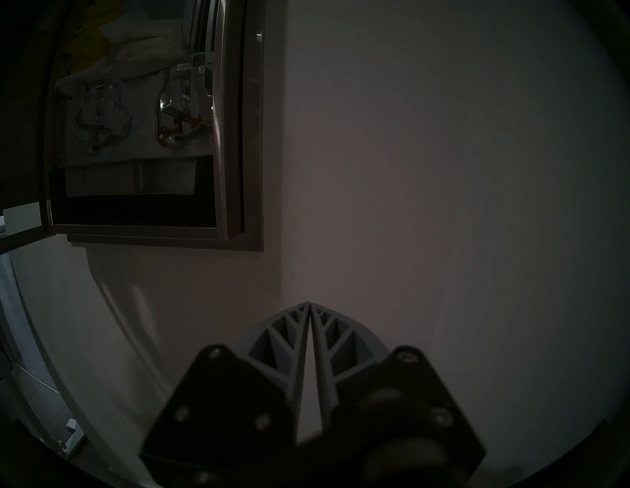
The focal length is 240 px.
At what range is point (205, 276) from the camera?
331mm

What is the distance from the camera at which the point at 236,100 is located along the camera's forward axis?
0.255 meters

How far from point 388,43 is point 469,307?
359 millimetres

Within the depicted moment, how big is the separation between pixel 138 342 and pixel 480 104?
2.037 ft

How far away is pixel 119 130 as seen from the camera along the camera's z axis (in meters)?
0.243

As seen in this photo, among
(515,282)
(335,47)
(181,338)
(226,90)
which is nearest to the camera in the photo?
(226,90)

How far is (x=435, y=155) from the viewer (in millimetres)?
275

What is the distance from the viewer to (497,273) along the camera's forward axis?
0.300m

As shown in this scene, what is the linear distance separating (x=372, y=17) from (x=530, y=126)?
9.63 inches

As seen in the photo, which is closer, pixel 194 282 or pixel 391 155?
pixel 391 155

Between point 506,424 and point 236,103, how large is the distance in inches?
28.21

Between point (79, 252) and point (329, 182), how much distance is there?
42.1cm

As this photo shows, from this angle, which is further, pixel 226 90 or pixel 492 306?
pixel 492 306

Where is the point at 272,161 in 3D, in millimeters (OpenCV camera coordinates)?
(-48, -99, 288)

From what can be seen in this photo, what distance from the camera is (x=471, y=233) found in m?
0.292

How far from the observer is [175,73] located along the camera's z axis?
22.2cm

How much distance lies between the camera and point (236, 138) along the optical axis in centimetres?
26.6

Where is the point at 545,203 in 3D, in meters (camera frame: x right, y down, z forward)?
(0.322, -0.053, 0.272)

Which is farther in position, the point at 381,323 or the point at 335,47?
the point at 381,323

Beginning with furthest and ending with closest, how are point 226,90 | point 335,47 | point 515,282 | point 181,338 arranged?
point 181,338
point 515,282
point 335,47
point 226,90

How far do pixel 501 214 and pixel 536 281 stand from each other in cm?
12.6

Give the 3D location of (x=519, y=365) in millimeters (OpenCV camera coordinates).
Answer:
(349, 207, 329)

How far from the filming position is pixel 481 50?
0.238 meters
